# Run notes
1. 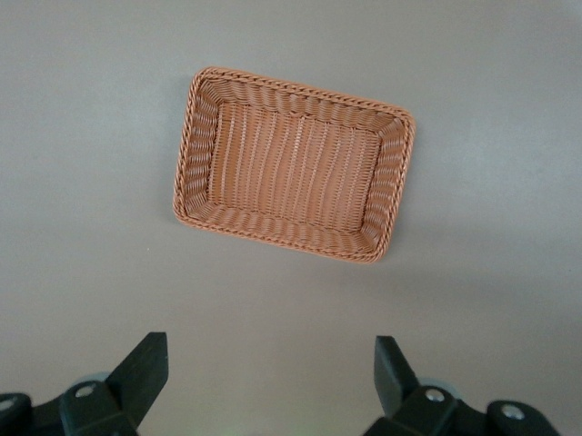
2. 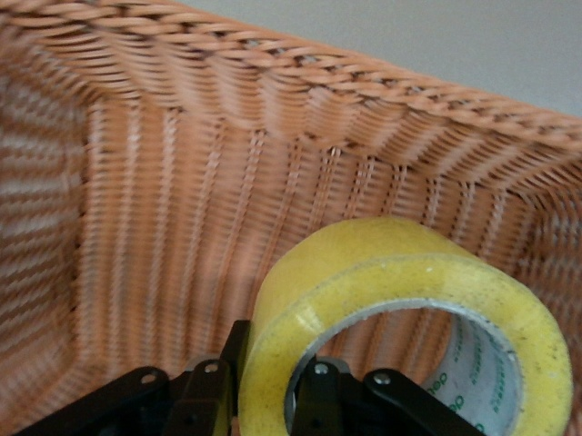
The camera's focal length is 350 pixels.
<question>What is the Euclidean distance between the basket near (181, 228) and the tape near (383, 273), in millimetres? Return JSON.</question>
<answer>{"estimate_mm": 146}</answer>
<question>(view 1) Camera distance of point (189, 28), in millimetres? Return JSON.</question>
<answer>{"estimate_mm": 569}</answer>
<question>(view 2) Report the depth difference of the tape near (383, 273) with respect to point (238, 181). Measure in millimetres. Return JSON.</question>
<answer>{"estimate_mm": -106}</answer>
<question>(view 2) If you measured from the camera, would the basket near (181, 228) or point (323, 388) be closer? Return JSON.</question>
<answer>{"estimate": "point (323, 388)"}</answer>
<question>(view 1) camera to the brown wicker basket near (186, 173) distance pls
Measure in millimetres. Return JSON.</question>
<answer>{"estimate_mm": 549}</answer>
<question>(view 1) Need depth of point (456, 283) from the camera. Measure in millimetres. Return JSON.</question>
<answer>{"estimate_mm": 623}</answer>
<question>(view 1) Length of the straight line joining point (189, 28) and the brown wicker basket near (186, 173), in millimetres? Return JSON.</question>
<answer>{"estimate_mm": 241}</answer>
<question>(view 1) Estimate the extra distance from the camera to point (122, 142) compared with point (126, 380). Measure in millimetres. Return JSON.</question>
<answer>{"estimate_mm": 481}</answer>
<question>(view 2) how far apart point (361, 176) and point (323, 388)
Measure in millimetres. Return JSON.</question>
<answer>{"estimate_mm": 135}</answer>
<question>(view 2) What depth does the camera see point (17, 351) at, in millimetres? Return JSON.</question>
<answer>{"estimate_mm": 195}</answer>
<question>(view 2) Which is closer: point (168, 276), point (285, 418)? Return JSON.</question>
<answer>{"estimate": "point (285, 418)"}</answer>
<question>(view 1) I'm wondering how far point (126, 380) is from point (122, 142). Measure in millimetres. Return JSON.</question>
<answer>{"estimate_mm": 568}</answer>
